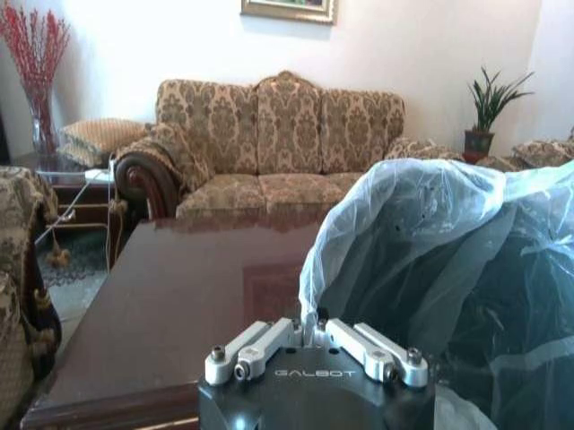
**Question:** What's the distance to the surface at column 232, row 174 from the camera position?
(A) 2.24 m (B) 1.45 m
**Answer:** A

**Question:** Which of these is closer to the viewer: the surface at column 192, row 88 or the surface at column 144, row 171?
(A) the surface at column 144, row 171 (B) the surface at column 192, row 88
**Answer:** A

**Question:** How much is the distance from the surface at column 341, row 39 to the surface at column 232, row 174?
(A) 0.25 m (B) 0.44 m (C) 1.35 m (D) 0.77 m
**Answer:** C

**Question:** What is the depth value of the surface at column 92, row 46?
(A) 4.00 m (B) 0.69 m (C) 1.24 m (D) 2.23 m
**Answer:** D

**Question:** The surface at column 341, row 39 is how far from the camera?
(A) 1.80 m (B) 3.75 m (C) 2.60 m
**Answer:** C

